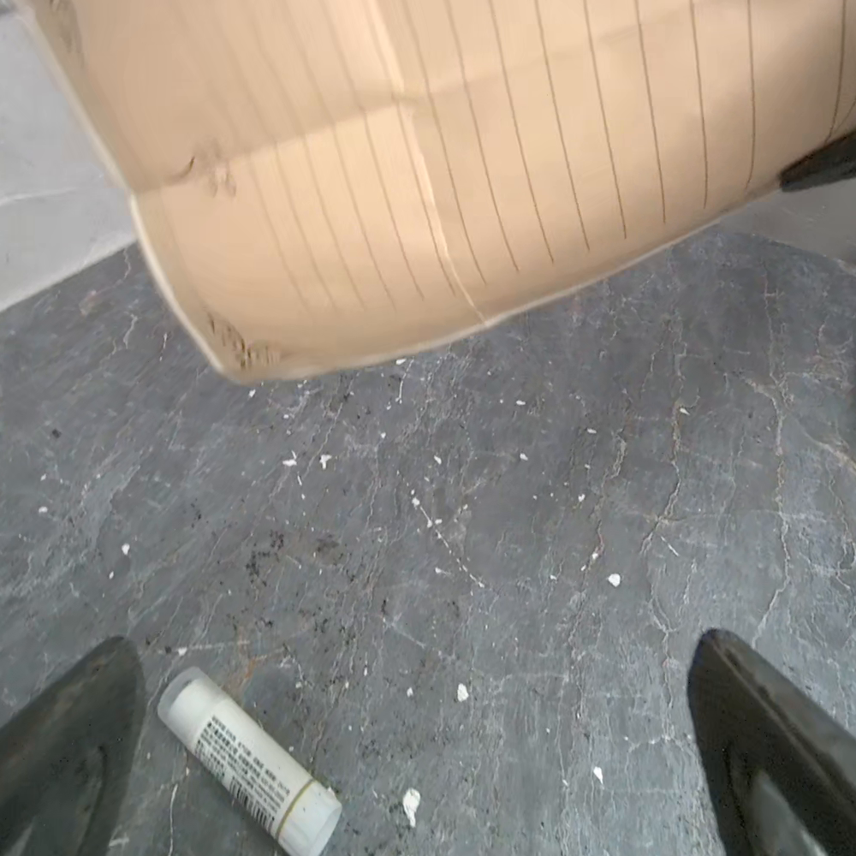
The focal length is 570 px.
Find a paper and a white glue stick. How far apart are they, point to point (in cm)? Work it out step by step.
Paper: pixel (427, 82), depth ≈ 13.1 cm
White glue stick: pixel (267, 781), depth ≈ 25.0 cm
Gap in the image plane ≈ 24.4 cm
Depth gap = 25.0 − 13.1 = 11.9 cm
Straight-line distance = √(gap in the image plane² + depth gap²) = √(24.4² + 11.9²) = 27.1 cm
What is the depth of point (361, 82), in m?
0.129
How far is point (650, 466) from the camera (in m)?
0.409
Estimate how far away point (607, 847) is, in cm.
25.5
